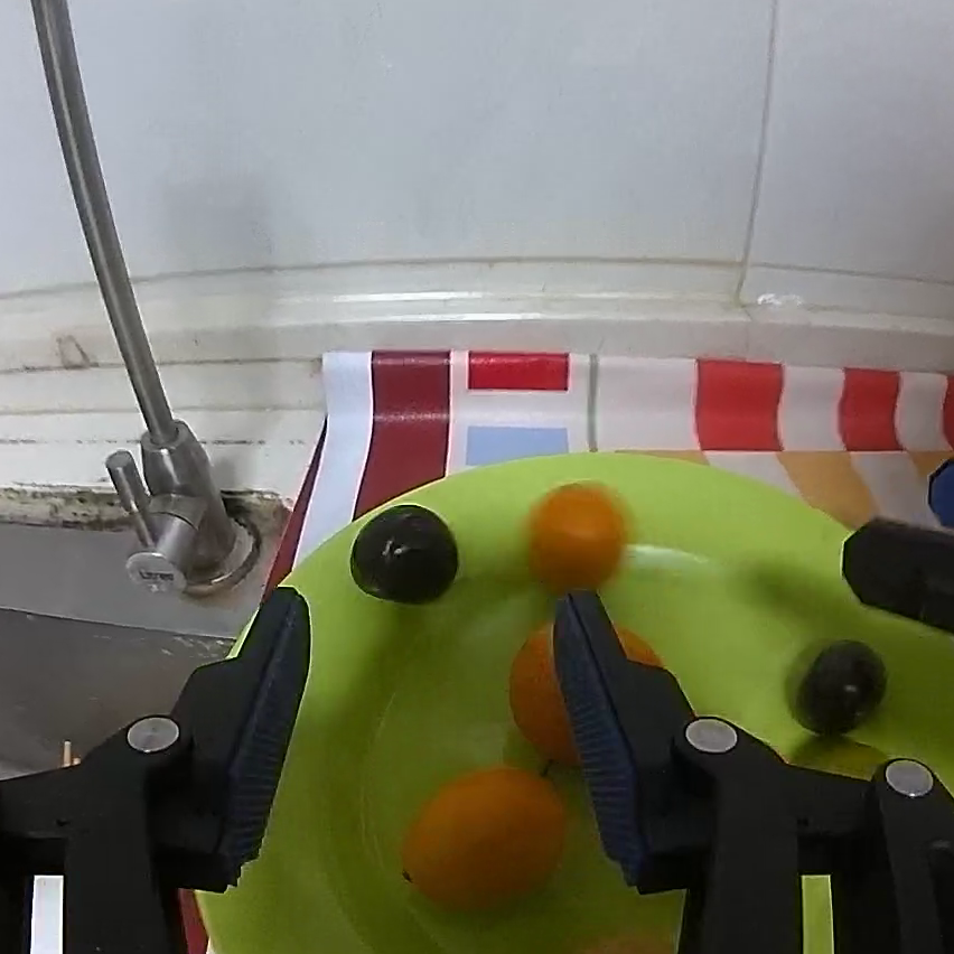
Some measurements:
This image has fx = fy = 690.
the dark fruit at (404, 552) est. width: 3 cm
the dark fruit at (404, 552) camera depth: 19 cm
